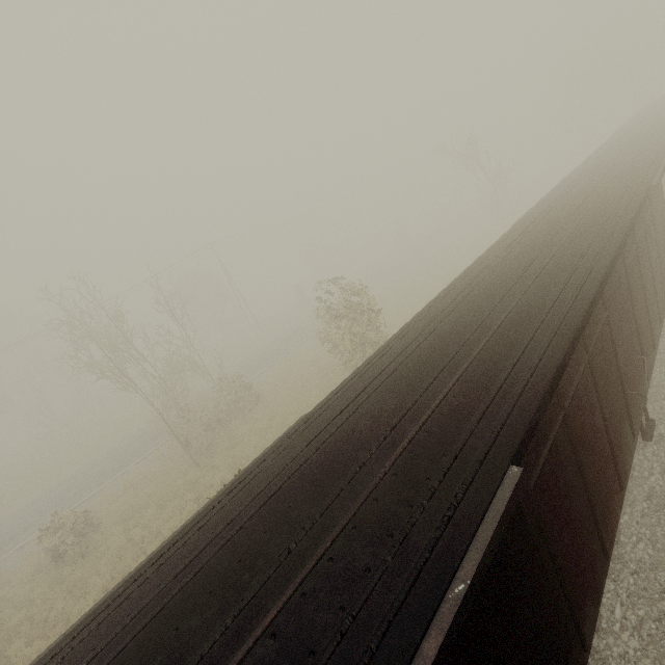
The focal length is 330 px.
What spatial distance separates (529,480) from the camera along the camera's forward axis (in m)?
3.57

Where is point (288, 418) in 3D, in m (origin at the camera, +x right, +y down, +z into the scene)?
(-2.26, 4.39, 17.03)

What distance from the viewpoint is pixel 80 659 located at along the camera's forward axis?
10.5 ft

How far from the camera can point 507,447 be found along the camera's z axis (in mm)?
3379

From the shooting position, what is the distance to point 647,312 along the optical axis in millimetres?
7969

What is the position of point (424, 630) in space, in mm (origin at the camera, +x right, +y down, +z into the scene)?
(643, 2081, 2324)

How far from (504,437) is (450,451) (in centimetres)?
57

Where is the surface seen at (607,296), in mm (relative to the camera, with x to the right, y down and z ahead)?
(4856, -633, 5875)

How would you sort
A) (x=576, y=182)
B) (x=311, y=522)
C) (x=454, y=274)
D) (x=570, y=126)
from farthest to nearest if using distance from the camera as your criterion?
(x=570, y=126) > (x=454, y=274) > (x=576, y=182) > (x=311, y=522)

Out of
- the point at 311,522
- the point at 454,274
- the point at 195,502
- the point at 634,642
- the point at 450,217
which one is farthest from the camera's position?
the point at 450,217

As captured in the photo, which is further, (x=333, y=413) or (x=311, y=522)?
(x=333, y=413)

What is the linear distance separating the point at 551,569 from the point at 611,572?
3.69 meters

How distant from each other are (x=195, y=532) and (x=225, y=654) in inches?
72.8

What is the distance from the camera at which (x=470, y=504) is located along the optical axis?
2992 millimetres

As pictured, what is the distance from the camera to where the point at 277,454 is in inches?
195

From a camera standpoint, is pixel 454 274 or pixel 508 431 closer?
pixel 508 431

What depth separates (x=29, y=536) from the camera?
18.6 meters

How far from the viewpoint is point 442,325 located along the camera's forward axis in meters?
6.16

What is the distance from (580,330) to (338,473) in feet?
12.9

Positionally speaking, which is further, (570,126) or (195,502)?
(570,126)
